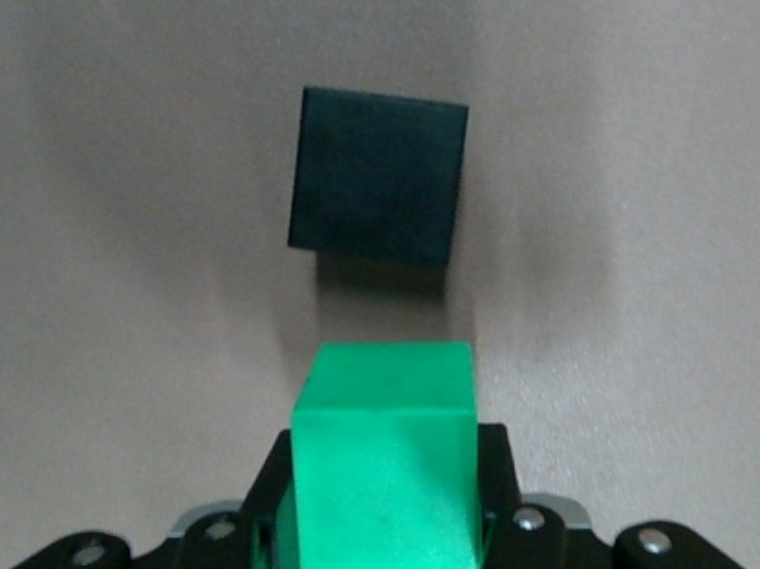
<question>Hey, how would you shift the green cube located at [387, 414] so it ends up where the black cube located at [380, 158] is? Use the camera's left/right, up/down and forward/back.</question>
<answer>0.003 m left, 0.049 m up, 0.014 m forward</answer>
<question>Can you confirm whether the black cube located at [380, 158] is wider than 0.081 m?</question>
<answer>no</answer>
